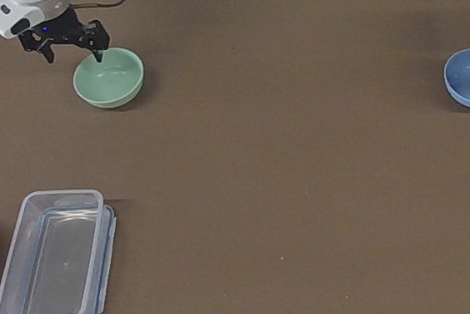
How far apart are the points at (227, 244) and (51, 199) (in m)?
0.331
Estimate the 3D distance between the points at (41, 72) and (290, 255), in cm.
65.1
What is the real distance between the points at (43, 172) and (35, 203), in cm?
6.3
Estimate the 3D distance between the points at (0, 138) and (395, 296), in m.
0.788
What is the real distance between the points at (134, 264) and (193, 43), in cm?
48.4
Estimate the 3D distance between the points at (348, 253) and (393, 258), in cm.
7.7
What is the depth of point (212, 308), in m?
0.820
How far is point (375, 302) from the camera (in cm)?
82.9
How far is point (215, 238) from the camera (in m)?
0.885
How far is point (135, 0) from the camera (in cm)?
121.1
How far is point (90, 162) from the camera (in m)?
0.964
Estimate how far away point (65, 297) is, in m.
0.822
